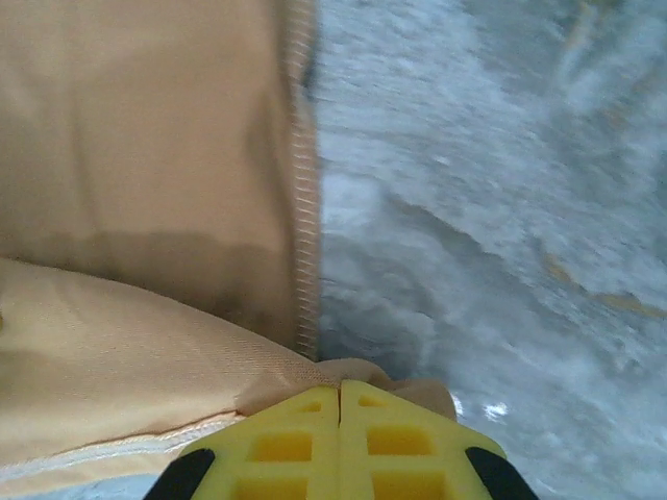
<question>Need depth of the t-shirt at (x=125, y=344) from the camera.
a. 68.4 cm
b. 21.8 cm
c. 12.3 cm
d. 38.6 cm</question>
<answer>c. 12.3 cm</answer>
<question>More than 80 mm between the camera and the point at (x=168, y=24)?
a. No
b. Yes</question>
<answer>b. Yes</answer>
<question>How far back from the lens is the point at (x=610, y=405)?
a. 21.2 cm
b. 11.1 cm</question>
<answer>b. 11.1 cm</answer>
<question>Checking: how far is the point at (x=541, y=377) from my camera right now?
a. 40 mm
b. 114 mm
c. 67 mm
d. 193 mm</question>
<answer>b. 114 mm</answer>
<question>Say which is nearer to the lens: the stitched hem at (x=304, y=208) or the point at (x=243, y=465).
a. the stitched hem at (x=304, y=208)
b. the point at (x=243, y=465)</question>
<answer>b. the point at (x=243, y=465)</answer>
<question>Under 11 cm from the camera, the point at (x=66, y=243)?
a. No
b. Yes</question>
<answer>a. No</answer>
